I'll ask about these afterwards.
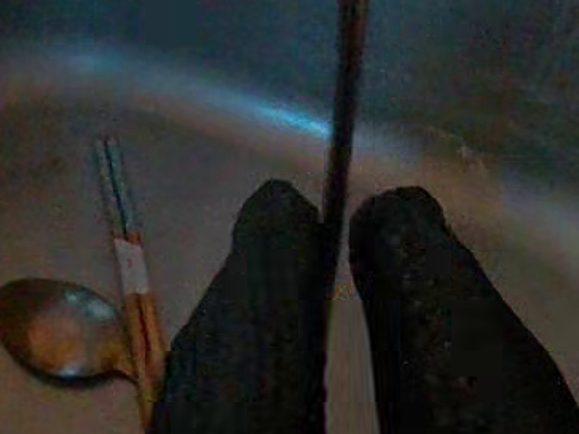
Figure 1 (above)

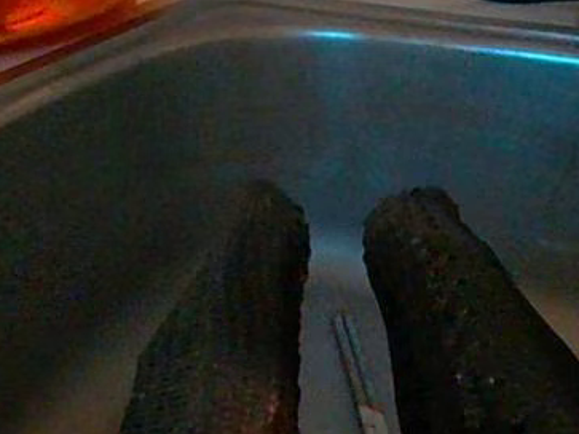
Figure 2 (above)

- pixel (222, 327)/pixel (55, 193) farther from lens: pixel (55, 193)
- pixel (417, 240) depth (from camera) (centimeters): 8.2
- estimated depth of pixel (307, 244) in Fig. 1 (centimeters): 8.4
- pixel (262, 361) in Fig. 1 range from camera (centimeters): 6.5
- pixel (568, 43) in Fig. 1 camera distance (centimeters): 27.9
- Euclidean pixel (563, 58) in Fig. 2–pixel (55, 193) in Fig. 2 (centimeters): 26.9
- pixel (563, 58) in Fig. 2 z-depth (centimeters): 32.4
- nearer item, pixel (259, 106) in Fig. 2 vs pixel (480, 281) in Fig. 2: pixel (480, 281) in Fig. 2
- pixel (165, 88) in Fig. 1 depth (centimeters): 35.7
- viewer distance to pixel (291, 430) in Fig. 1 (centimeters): 6.1
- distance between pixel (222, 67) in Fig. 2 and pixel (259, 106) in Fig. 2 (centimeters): 3.2
